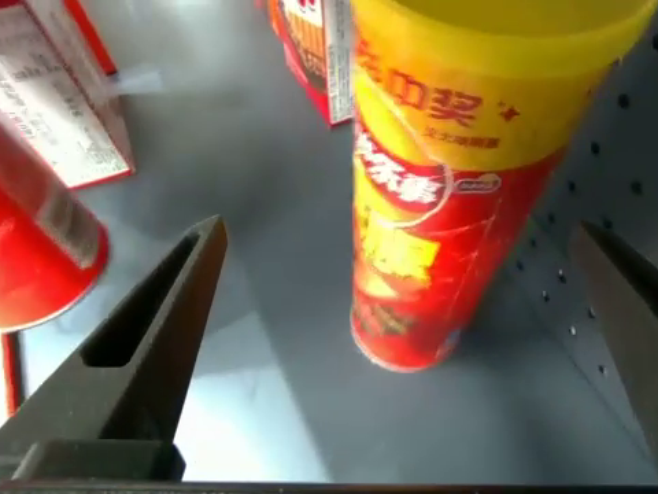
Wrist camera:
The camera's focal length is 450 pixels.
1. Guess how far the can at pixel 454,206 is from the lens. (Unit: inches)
5.0 in.
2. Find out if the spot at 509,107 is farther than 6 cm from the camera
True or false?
True.
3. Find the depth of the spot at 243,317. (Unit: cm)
29.4 cm.
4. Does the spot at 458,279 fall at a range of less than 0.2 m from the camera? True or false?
True.
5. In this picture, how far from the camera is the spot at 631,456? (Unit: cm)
23.5 cm.
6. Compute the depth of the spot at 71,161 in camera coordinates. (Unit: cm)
32.2 cm.
